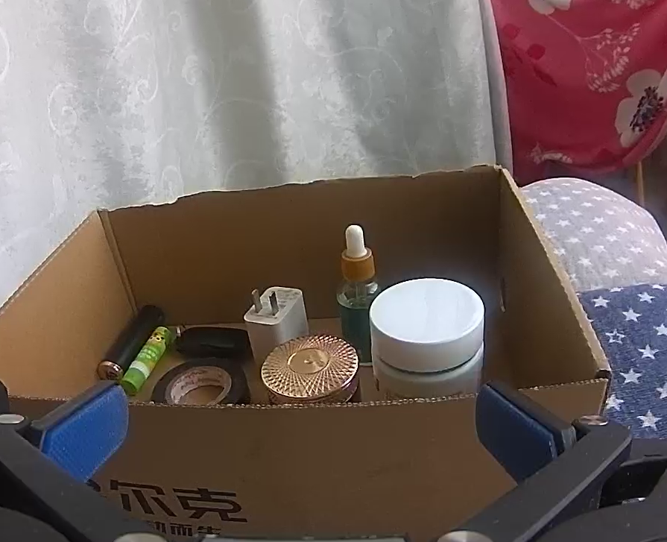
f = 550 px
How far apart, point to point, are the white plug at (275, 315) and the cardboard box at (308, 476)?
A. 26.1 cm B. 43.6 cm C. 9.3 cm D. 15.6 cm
D
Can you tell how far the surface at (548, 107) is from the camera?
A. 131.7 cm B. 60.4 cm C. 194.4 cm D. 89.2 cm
A
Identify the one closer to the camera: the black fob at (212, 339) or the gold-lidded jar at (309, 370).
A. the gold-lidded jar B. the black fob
A
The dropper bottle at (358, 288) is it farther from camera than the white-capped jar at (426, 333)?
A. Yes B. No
A
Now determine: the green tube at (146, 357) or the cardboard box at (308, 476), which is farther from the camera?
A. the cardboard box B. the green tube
B
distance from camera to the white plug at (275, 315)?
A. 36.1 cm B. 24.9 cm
A
